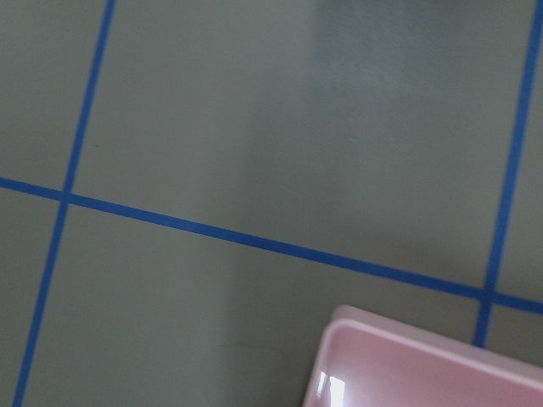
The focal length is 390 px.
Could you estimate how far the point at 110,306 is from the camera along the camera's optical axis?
0.382m

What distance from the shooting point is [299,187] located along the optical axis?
363 mm

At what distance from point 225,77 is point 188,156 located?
84 mm

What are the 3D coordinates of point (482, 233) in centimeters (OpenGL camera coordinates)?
(18.1, -2.7, -33.9)

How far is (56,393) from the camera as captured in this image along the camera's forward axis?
1.262 feet

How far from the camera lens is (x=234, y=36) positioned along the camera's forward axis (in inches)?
14.96

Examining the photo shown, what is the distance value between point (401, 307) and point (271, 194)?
15.4cm

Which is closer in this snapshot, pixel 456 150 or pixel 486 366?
pixel 486 366

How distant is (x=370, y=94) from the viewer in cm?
35.9

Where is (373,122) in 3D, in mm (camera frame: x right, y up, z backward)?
(92, 73, -357)

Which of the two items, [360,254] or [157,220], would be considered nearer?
[360,254]

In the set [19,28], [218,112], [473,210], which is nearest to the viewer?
[473,210]

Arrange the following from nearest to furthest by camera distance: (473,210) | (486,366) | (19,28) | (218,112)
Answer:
(486,366)
(473,210)
(218,112)
(19,28)

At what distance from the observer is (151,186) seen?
38.3 centimetres

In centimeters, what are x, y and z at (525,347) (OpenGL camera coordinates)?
(21.3, -12.2, -32.9)

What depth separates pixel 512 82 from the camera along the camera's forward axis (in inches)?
13.48

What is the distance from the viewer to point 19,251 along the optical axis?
399 mm

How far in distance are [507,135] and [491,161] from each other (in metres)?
0.027

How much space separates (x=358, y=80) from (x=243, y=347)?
10.55 inches

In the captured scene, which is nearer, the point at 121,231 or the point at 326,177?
the point at 326,177

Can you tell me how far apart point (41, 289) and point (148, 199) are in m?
0.143

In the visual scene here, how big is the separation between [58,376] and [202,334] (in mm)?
154

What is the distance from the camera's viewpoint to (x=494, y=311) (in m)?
0.334
